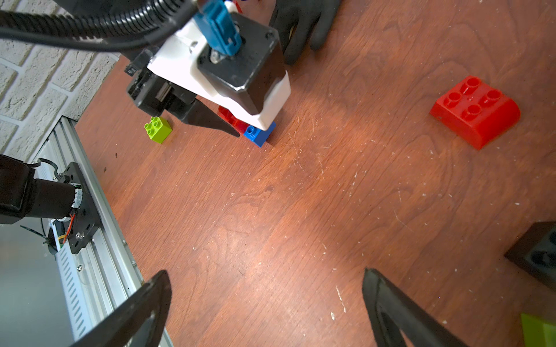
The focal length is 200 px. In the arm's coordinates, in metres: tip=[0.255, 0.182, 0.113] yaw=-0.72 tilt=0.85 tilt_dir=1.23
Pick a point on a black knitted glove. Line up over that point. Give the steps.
Black knitted glove: at (305, 13)
Where the gripper would land: (312, 259)
Error right in the picture: about 0.013 m (measured parallel to the ground, though from here the point appears left of the landing spot)
Error up in the picture: about 0.272 m
Picture right, in the arm's axes = (cos(yaw), sin(yaw)) = (cos(-0.72), sin(-0.72)) = (0.752, -0.659)
Picture up, in the arm's axes = (-sin(yaw), cos(yaw)) = (0.659, 0.752)
Move = error right * picture right + error up * picture up = 0.013 * (0.752, -0.659) + 0.272 * (0.659, 0.752) = (0.189, 0.196) m
Target = tip + move = (0.255, 0.182) + (0.189, 0.196) = (0.444, 0.378) m
Distance to move = sqrt(0.189^2 + 0.196^2) = 0.272 m
Lined up to begin with (within 0.02 m)? 0.272 >= 0.02, so no
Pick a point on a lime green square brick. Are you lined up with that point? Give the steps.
Lime green square brick: at (159, 129)
Where the gripper would land: (312, 259)
Error right in the picture: about -0.232 m
Error up in the picture: about 0.172 m
Picture right, in the arm's axes = (cos(yaw), sin(yaw)) = (cos(-0.72), sin(-0.72)) = (0.752, -0.659)
Picture up, in the arm's axes = (-sin(yaw), cos(yaw)) = (0.659, 0.752)
Move = error right * picture right + error up * picture up = -0.232 * (0.752, -0.659) + 0.172 * (0.659, 0.752) = (-0.061, 0.282) m
Target = tip + move = (0.255, 0.182) + (-0.061, 0.282) = (0.194, 0.464) m
Distance to move = sqrt((-0.061)^2 + 0.282^2) = 0.289 m
Lined up (within 0.02 m)? 0.289 >= 0.02, so no
